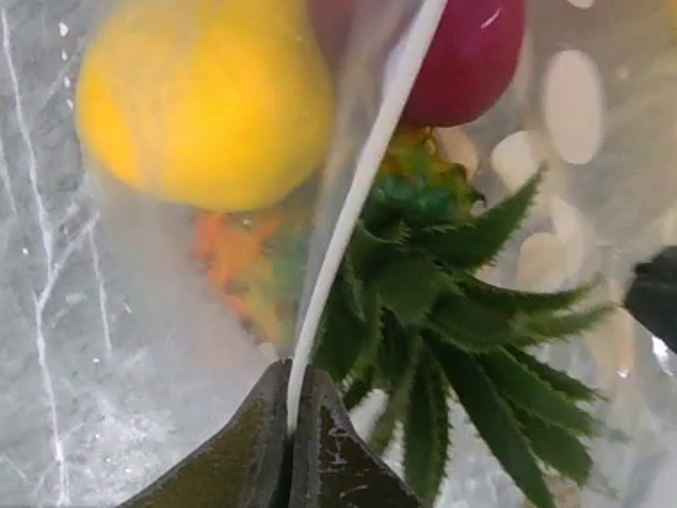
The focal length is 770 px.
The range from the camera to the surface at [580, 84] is 33.6 cm.
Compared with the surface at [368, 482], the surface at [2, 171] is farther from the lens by 23.9 cm.
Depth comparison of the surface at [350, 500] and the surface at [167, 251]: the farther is the surface at [167, 251].
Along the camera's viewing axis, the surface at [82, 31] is 31.7 cm out.
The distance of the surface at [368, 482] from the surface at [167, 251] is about 26.6 cm.
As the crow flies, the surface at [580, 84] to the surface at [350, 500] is 29.1 cm.
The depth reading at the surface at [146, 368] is 35.0 cm.
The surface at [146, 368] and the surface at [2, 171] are 10.6 cm apart.
